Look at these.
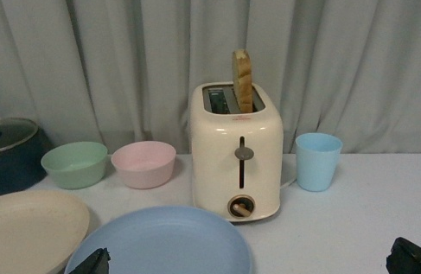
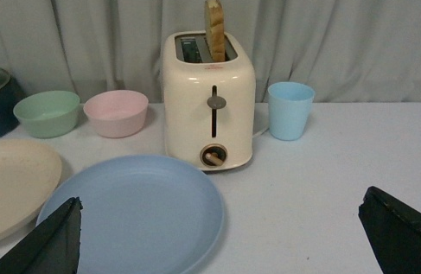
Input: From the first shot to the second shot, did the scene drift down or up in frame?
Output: up
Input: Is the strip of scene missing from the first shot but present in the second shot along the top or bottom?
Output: bottom
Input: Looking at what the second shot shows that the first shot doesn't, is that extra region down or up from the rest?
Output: down
